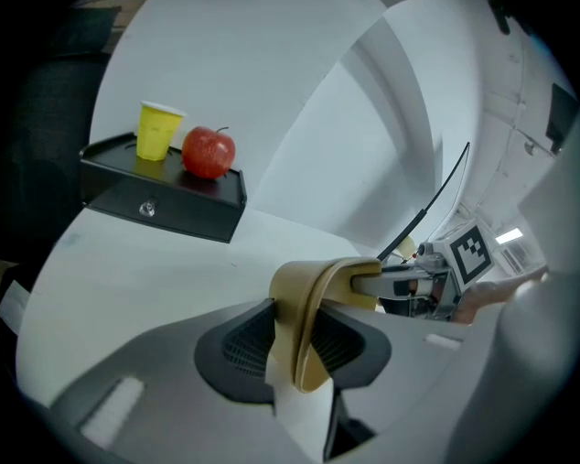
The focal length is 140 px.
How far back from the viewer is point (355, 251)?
0.601 meters

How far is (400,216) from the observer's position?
1.172 m

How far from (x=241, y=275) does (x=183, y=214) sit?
4.49 inches

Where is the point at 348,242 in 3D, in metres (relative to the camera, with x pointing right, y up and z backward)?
(0.282, -0.049, -0.639)

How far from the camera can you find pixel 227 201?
0.170 meters

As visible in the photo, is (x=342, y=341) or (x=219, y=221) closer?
(x=342, y=341)

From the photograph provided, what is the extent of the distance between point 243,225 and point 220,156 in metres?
0.142

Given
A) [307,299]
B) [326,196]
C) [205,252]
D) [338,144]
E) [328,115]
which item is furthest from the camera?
[326,196]

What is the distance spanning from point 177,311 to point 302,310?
12.3 centimetres

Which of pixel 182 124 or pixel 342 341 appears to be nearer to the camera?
pixel 342 341

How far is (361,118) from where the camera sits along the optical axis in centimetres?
44.8

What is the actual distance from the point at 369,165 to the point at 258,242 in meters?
0.716

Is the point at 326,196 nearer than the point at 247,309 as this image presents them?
No

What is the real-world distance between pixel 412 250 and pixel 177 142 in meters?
1.049

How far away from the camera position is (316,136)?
0.459 metres

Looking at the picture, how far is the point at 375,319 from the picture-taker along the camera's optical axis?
0.208 feet

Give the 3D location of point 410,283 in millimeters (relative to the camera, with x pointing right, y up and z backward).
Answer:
(130, -56, -116)

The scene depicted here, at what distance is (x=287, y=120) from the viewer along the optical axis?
0.773 ft

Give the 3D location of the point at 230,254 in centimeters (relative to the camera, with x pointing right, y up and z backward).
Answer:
(-9.0, -3.5, -20.0)

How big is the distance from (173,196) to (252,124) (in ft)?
0.651

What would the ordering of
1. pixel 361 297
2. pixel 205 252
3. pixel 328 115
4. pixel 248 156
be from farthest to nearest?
pixel 328 115, pixel 248 156, pixel 205 252, pixel 361 297

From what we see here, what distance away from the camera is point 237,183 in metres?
0.230

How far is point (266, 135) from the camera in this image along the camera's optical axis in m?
0.244
